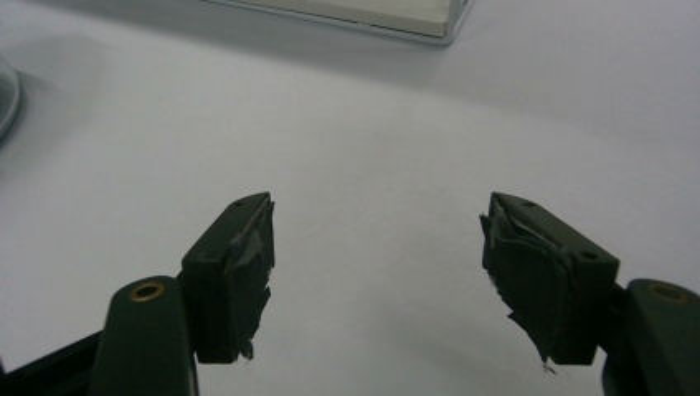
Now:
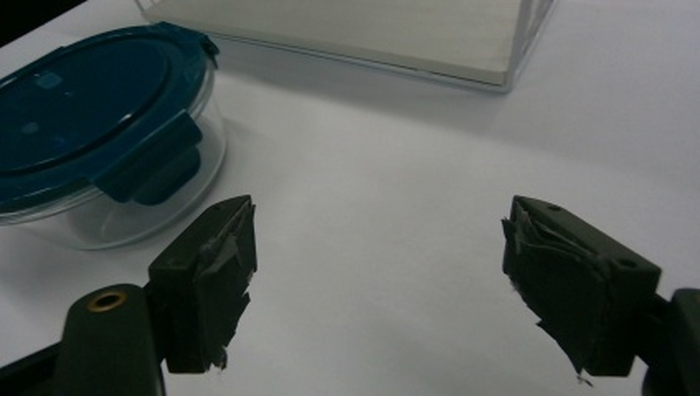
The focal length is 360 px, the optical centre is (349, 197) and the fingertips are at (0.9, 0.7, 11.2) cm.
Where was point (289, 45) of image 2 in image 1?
out of view
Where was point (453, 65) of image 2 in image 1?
[391, 16]
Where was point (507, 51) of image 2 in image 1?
[447, 2]
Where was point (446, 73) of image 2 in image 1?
[385, 25]
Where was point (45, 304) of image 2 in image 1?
out of view
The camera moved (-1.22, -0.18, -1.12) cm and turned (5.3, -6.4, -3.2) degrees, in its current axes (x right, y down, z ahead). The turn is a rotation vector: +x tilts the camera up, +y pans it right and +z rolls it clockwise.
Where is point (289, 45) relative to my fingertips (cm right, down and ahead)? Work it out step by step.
Match in image 1: out of view, so can't triangulate
Depth by eye ≈ 30.8 cm
Right of the camera = (x − centre x) × depth ÷ focal length = (289 − 349) × 30.8 ÷ 360 = -5.1 cm
Down from the camera = (y − centre y) × depth ÷ focal length = (45 − 197) × 30.8 ÷ 360 = -13.0 cm
From the fingertips = (right, down, depth) − fingertips = (-5.1, -13.0, 30.8) − (0.9, 0.7, 11.2) = (-6.0, -13.7, 19.6) cm
Would the fingertips close on that exact spot? no
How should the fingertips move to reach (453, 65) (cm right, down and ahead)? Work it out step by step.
Match in image 1: (391, 16)
Lens distortion: small
Without the rotation = (391, 16) rotated by (-5.3, 6.4, 3.2) degrees = (439, 56)
Disparity in x = 439 − 453 = -14 px
Pixels from centre = 439 − 349 = 90 px
Depth = (focal length × move right − pixels from centre × move ahead) ÷ disparity = (360 × (-1.22) − 90 × (-1.12)) ÷ (-14) = (-439.2 − (-100.8)) ÷ (-14) = -338.4 ÷ (-14) = 24.2 cm
Right of the camera = (x − centre x) × depth ÷ focal length = (453 − 349) × 24.2 ÷ 360 = 7.0 cm
Down from the camera = (y − centre y) × depth ÷ focal length = (65 − 197) × 24.2 ÷ 360 = -8.9 cm
From the fingertips = (right, down, depth) − fingertips = (7.0, -8.9, 24.2) − (0.9, 0.7, 11.2) = (6.1, -9.6, 13.0) cm
Would the fingertips close on that exact spot? no
